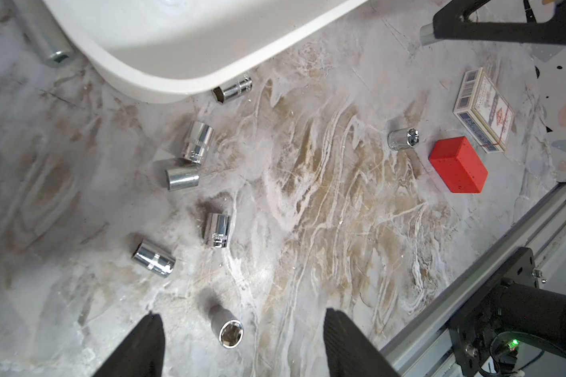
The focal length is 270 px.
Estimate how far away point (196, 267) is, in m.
0.189
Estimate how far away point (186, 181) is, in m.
0.174
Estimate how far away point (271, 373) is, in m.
0.212
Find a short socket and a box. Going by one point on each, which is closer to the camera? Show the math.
Short socket: pixel (200, 131), depth ≈ 17.8 cm
Box: pixel (483, 111), depth ≈ 32.3 cm
Compare the depths: 17.8 < 32.3
Closer: short socket
